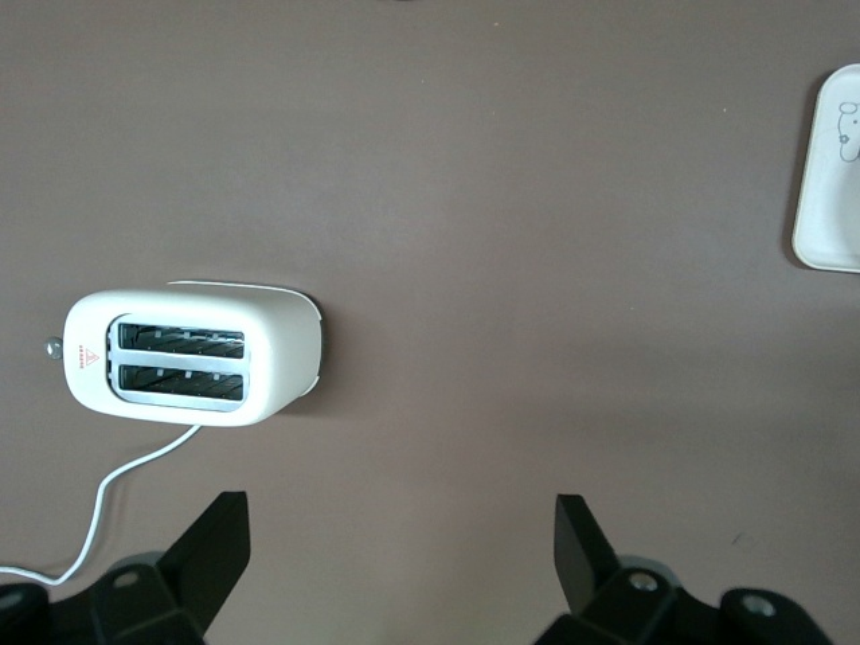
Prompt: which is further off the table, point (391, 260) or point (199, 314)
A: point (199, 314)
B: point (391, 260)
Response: A

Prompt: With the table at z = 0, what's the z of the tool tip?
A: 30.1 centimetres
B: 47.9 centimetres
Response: B

